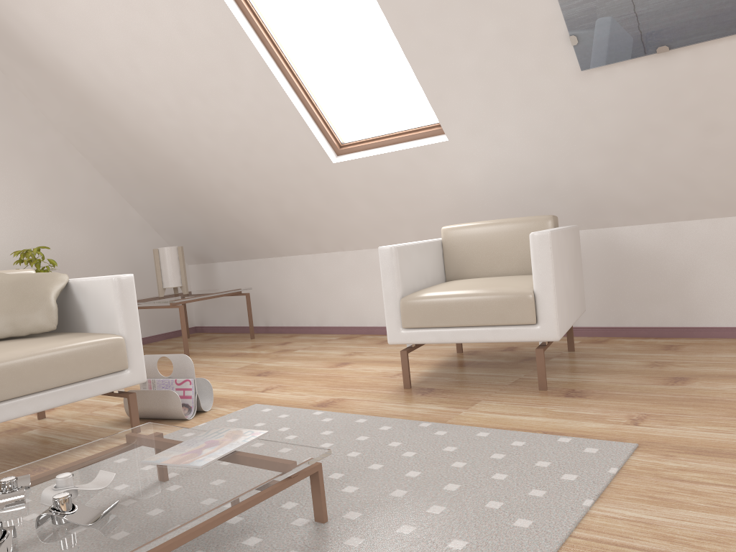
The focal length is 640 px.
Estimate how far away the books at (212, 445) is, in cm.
164.6
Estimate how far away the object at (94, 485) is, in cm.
140.6
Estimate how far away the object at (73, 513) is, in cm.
125.8
